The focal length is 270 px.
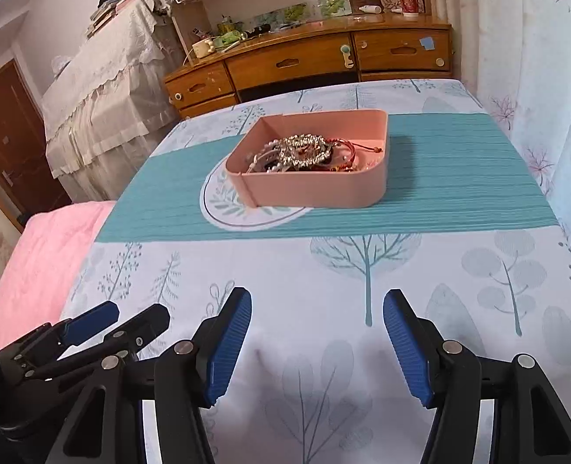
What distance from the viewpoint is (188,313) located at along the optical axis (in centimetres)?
24.9

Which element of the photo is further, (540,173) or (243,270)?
(540,173)

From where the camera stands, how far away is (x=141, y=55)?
970 mm

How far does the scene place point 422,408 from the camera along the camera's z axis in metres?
0.137

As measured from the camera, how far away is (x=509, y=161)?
0.241 m

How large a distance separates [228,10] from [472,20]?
127.8 centimetres

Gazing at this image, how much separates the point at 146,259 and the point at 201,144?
0.866 feet

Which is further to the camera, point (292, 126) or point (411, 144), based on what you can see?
point (292, 126)

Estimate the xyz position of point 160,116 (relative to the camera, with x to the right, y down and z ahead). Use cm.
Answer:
(-64.2, -56.6, 115.7)

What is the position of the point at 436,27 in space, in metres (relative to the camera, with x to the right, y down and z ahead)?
(0.480, -0.691, 0.601)

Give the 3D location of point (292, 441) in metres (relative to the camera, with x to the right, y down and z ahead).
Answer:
(0.000, 0.150, 0.151)

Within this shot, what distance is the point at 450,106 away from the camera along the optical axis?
0.346 m

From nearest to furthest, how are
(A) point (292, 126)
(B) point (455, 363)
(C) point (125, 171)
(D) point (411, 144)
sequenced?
(B) point (455, 363) → (D) point (411, 144) → (A) point (292, 126) → (C) point (125, 171)

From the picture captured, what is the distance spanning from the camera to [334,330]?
0.197 m

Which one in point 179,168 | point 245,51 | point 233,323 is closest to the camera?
point 233,323

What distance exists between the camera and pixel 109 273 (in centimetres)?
33.2

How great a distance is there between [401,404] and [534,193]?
0.264m

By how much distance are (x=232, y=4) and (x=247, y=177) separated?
4.828ft

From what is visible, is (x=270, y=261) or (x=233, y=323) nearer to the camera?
(x=233, y=323)

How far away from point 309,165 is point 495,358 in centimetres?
26.8

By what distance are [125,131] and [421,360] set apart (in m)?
1.513

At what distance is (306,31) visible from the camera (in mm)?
782

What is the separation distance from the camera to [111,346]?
0.305 feet
